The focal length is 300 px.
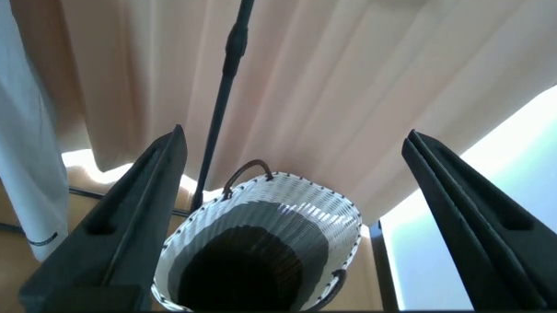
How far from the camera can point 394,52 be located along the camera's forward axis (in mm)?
727

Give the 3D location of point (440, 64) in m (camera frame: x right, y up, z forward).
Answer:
(0.408, 0.231, 0.750)

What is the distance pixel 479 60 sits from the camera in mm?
733

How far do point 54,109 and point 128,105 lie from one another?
0.222m

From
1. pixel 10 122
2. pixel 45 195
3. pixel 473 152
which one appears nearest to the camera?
pixel 10 122

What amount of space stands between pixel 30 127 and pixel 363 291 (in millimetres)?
1187

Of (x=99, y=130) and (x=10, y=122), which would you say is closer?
(x=10, y=122)

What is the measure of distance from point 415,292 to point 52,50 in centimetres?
131.9

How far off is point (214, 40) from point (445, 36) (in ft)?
1.763

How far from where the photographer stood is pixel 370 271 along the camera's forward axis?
1.253 meters

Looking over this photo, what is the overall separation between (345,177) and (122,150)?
0.798 meters

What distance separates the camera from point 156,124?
92.8 cm

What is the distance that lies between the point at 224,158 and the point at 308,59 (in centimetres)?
47.7

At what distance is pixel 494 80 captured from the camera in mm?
767

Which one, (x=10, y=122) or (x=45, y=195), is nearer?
(x=10, y=122)

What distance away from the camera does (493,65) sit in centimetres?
74.0

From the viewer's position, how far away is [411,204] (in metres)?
1.150

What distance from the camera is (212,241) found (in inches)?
37.88

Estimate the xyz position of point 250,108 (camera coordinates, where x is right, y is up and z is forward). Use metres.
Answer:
(-0.079, 0.138, 0.856)

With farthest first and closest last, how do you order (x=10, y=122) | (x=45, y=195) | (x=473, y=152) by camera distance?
(x=473, y=152) → (x=45, y=195) → (x=10, y=122)

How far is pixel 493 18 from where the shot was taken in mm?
655

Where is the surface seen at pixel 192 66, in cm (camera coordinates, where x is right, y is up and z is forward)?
(-21.9, 23.0, 76.2)
